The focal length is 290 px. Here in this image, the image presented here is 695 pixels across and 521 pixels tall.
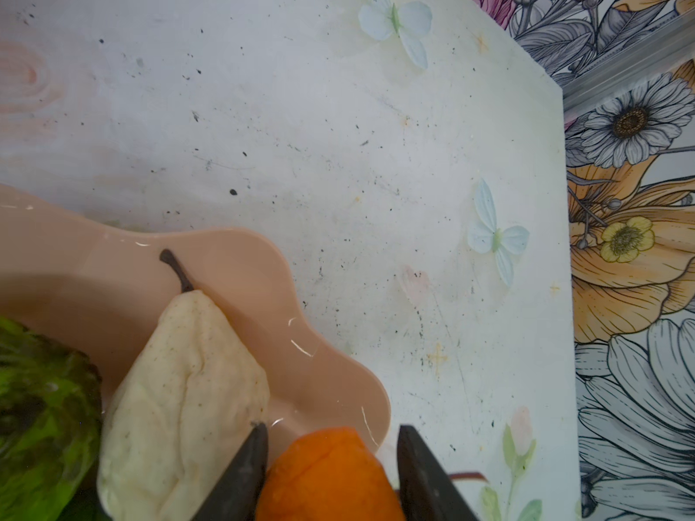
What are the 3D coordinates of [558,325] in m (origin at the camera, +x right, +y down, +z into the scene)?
(0.269, 0.079, 0.384)

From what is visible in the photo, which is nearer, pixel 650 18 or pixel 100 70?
pixel 100 70

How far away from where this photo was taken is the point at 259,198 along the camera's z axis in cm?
20.2

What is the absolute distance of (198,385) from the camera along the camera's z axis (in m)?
0.110

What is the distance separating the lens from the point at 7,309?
0.345ft

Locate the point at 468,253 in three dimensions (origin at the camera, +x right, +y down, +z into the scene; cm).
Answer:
(12.4, -0.5, 31.1)

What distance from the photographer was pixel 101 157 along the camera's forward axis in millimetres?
159

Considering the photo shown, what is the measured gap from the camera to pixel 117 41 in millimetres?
173

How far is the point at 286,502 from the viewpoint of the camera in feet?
0.233

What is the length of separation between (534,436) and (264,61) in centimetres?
42.9

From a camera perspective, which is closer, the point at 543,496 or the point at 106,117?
the point at 106,117

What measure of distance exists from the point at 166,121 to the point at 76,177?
0.058 metres

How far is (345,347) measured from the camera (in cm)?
21.8

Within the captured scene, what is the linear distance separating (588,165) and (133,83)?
60.9cm

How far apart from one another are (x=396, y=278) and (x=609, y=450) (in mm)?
404

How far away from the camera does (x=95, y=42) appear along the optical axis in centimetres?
16.7

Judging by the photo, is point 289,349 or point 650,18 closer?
point 289,349

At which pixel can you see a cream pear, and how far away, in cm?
(182, 406), 10.4 cm
